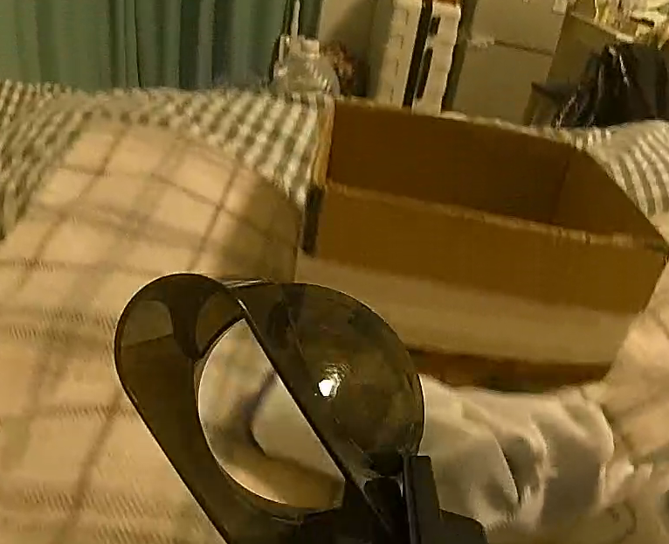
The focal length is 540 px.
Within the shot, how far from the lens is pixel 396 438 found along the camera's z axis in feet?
0.377

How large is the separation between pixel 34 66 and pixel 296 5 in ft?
4.060

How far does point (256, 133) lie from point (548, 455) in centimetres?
41.5

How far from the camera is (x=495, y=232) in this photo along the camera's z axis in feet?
0.888

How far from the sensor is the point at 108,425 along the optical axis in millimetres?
198

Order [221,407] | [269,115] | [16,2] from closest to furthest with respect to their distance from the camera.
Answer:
[221,407] < [269,115] < [16,2]

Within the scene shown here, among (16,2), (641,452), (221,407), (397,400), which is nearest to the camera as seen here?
(397,400)

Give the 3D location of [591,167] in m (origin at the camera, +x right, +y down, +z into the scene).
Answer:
(0.207, -0.090, 0.398)

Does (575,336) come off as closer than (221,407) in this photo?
No

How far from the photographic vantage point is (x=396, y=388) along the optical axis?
0.388 ft

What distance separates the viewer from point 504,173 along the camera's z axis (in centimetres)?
44.0

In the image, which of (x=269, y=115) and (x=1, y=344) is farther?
(x=269, y=115)

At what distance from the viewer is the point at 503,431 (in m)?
0.155

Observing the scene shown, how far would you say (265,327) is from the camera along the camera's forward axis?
102 millimetres

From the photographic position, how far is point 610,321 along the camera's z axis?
0.300 metres

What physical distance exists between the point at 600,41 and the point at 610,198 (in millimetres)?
2039

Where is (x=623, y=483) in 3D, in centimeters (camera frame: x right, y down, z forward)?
(11.0, 7.9, 17.3)

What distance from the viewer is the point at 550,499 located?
0.496ft

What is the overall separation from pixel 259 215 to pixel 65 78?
5.386ft

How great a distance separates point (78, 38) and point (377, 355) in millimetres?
2035

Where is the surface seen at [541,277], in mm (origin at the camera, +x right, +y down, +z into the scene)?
(114, 2, 282)

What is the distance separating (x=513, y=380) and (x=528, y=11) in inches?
79.15

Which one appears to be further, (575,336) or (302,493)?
(575,336)
